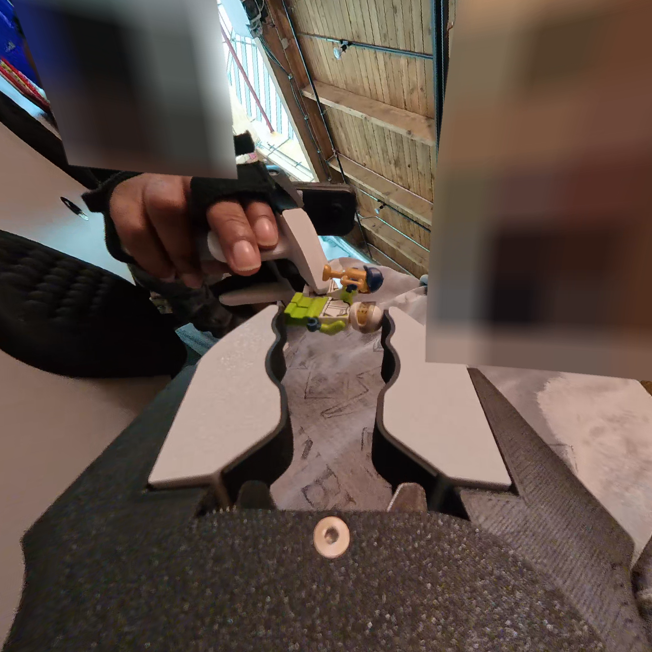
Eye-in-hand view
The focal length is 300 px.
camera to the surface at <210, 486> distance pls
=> 6.1 cm
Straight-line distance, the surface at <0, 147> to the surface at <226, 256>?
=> 43.6 cm
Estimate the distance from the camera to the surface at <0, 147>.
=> 37.0 cm
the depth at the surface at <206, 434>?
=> 7.1 cm
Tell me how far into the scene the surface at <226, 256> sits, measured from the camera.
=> 15.1 cm
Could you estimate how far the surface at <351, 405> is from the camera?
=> 26.4 cm
